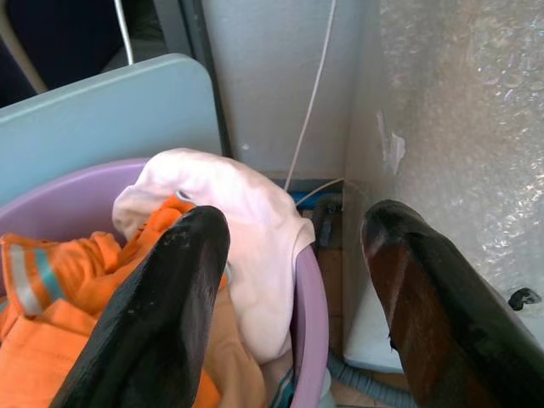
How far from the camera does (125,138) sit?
1.303 ft

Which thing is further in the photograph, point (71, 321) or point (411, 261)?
point (71, 321)

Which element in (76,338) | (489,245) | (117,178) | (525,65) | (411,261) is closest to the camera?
(411,261)

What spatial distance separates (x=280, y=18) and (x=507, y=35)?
2.077 ft

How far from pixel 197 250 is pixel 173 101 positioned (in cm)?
36.9

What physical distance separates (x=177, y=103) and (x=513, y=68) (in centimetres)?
33.5

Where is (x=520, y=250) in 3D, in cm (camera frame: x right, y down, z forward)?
(18.3, 3.5, 25.0)

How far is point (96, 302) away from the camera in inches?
10.07

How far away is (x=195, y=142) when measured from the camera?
17.60 inches

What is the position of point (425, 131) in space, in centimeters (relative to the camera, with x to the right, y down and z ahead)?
(10.5, -4.9, 23.4)

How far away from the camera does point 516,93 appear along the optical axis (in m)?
0.190

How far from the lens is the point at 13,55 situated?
3.440ft

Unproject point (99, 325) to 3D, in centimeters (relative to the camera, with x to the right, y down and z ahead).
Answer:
(-3.2, 2.3, 6.2)

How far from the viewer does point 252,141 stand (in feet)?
3.104

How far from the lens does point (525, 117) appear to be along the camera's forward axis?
19.5cm

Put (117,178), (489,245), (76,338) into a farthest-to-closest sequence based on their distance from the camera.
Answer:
(117,178), (489,245), (76,338)

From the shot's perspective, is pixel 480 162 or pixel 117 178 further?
pixel 117 178

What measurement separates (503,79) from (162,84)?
1.084 ft

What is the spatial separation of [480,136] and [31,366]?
1.011ft

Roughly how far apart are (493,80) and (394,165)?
9.7cm

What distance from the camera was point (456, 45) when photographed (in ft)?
0.623

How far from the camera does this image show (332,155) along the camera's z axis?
0.937 m
